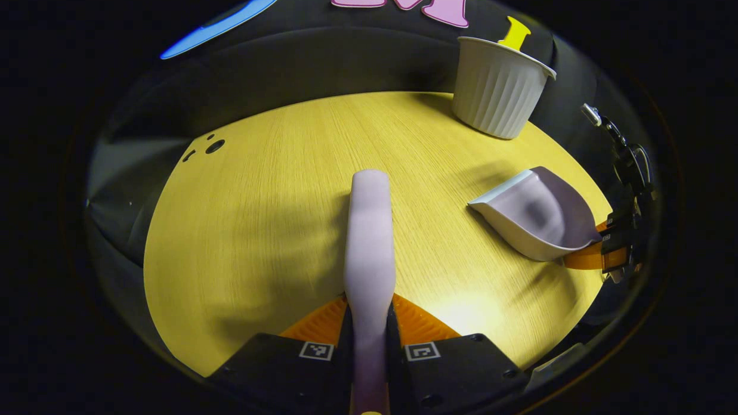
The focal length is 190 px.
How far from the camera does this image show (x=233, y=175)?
23.9 centimetres

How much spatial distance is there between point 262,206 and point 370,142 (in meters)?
0.190

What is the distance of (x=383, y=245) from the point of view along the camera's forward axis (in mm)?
129

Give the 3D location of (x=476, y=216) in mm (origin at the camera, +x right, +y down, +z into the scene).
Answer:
(130, 11, 204)

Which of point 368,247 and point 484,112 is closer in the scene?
point 368,247

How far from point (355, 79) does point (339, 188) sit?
369 mm

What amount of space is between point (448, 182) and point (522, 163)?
0.211 metres

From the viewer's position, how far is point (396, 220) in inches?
7.86

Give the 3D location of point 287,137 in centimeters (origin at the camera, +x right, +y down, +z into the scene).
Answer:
(-14.5, -14.1, 29.5)

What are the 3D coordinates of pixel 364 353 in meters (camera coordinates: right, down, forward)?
(-0.003, 0.101, 0.084)

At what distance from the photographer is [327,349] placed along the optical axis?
0.062 m

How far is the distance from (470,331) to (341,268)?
14.7cm

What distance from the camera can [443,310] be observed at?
0.466 feet

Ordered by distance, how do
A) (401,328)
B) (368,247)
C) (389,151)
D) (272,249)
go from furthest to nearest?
1. (389,151)
2. (272,249)
3. (368,247)
4. (401,328)

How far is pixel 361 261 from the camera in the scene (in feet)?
0.399

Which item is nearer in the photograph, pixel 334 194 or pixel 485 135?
pixel 334 194

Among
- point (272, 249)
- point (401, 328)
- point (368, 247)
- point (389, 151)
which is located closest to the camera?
point (401, 328)

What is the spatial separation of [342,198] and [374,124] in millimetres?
196

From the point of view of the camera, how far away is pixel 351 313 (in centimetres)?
10.9

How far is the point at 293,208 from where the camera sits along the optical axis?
205mm

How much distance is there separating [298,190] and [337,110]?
0.830 feet

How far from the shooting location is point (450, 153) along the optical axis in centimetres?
27.4

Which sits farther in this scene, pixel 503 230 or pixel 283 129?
pixel 283 129
